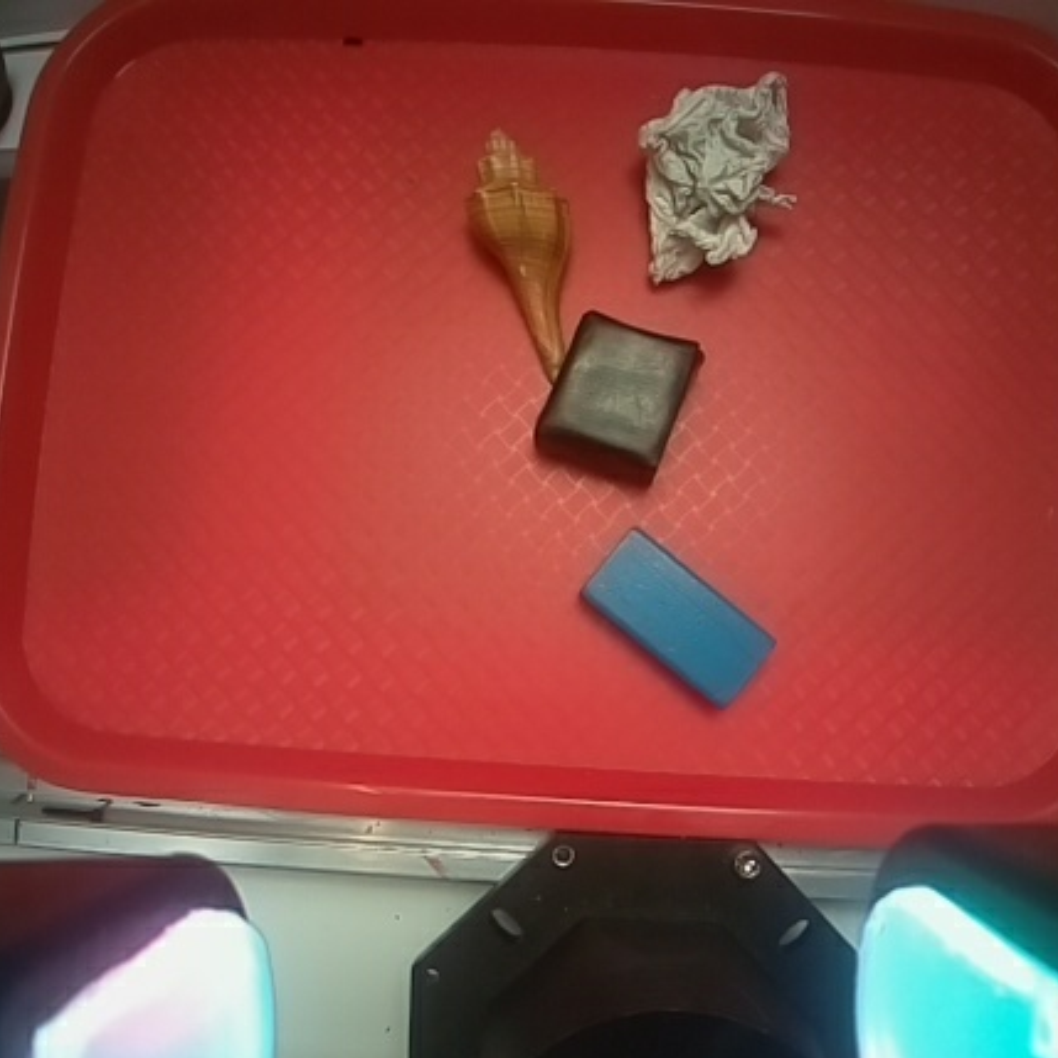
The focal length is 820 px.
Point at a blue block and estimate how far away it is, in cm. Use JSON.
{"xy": [679, 620], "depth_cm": 26.7}
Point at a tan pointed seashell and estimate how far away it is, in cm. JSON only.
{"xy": [524, 235], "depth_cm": 26.8}
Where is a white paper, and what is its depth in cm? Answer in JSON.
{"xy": [716, 173], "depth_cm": 26.4}
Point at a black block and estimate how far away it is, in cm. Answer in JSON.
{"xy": [622, 398], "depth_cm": 26.3}
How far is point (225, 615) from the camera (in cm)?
28.2
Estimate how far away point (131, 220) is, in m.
0.29
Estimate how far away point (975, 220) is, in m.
0.29
